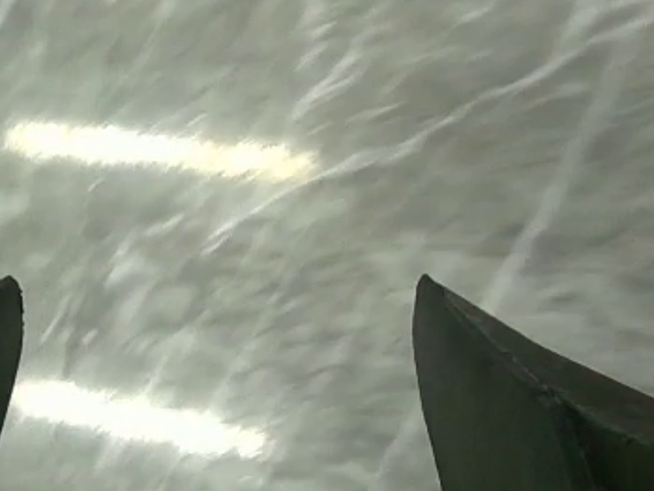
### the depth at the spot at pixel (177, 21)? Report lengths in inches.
The depth of the spot at pixel (177, 21) is 12.7 inches.

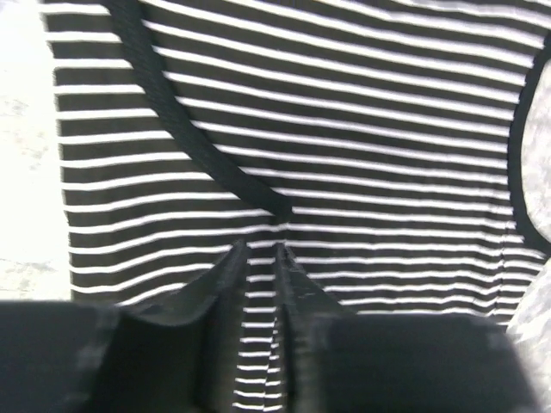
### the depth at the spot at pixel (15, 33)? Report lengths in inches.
The depth of the spot at pixel (15, 33) is 5.1 inches.

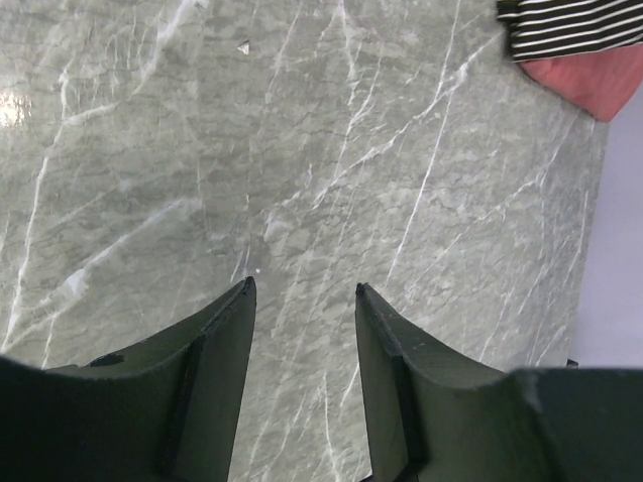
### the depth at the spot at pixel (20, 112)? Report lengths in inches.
The depth of the spot at pixel (20, 112) is 8.2 inches.

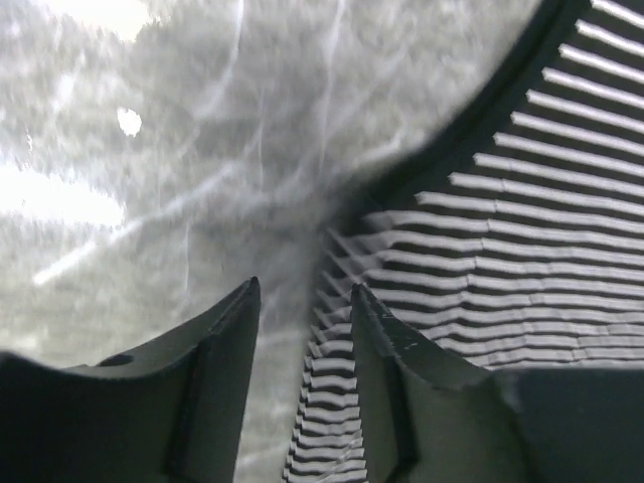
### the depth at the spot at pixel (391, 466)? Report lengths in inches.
The depth of the spot at pixel (391, 466) is 2.8 inches.

